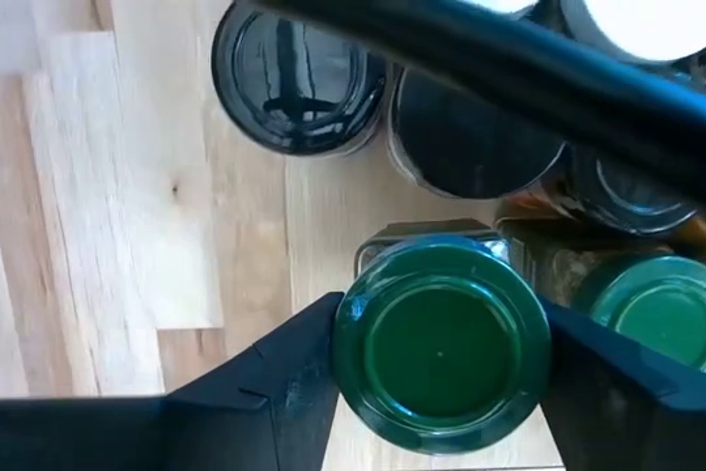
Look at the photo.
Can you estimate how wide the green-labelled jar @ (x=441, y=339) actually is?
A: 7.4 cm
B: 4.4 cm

B

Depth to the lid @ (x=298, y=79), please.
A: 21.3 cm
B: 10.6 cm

B

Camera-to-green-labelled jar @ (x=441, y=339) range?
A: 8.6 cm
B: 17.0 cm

A

